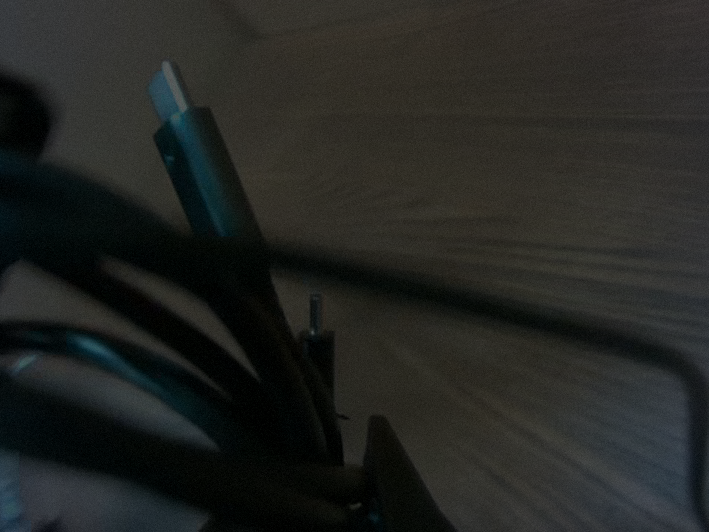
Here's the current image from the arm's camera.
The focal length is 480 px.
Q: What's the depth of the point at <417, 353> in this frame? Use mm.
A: 347 millimetres
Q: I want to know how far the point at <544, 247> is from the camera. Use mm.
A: 326 millimetres
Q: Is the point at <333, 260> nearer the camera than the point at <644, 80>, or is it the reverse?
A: the point at <644, 80>
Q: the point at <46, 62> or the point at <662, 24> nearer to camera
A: the point at <662, 24>
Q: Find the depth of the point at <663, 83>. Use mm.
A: 329 millimetres
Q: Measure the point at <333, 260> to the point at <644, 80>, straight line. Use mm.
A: 282 millimetres
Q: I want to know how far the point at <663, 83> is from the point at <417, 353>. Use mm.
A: 253 millimetres
